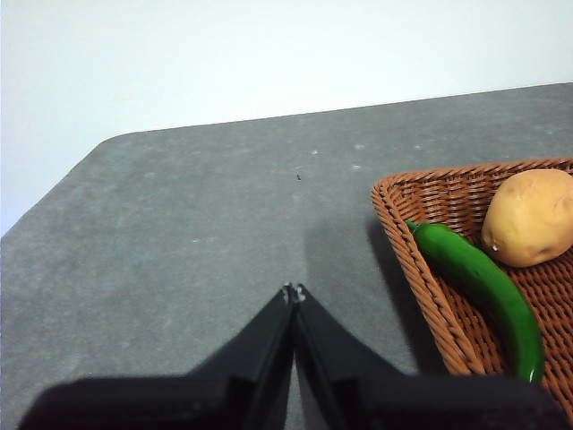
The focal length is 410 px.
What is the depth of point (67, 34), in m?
0.669
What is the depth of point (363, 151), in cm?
57.3
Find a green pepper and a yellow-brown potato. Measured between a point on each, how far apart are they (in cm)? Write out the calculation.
Green pepper: at (464, 264), depth ≈ 27.8 cm
Yellow-brown potato: at (528, 223), depth ≈ 27.9 cm
Difference in the image plane ≈ 5.2 cm
Depth difference = 27.9 - 27.8 = 0.1 cm
Straight-line distance = √(difference in the image plane² + depth difference²) = √(5.2² + 0.1²) = 5.2 cm
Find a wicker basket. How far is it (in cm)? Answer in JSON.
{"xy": [452, 196], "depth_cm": 35.5}
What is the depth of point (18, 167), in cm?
76.7
